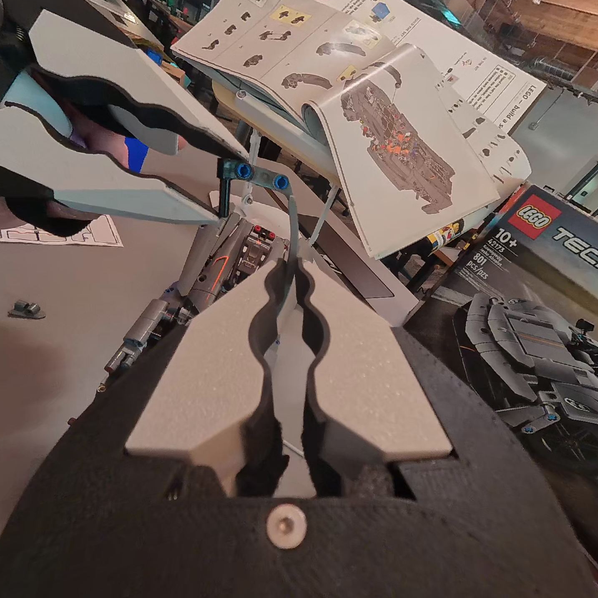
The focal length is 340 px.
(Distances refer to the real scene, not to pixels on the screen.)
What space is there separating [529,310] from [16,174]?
484mm

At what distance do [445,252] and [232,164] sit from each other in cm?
178.0

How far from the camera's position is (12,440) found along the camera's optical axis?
20.9 cm

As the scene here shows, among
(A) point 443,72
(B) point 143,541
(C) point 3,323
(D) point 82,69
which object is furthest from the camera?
(A) point 443,72

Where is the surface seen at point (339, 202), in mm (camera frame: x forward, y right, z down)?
(3594, 432, -1044)

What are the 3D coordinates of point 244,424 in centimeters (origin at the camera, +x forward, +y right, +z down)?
(6.9, -1.1, 2.5)

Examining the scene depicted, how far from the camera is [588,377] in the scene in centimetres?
36.9

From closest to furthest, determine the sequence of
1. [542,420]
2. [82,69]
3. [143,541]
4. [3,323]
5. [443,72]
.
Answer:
[143,541] < [82,69] < [3,323] < [542,420] < [443,72]

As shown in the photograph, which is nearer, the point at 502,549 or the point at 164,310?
the point at 502,549

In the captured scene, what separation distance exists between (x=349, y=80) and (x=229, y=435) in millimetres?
454

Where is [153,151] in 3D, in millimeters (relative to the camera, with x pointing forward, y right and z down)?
(607, -268, -274)

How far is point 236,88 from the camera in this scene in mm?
457

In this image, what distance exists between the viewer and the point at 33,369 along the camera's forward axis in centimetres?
24.5

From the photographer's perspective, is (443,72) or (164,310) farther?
(443,72)

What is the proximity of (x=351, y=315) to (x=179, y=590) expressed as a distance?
0.072 m

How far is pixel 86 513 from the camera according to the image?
5.4 cm

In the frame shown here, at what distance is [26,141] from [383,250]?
0.345 meters

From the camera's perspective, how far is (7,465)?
200 mm

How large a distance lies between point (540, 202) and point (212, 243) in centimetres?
38.1

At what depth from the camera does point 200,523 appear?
0.163ft

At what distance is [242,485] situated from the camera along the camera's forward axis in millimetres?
250

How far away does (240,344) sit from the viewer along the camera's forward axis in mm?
88
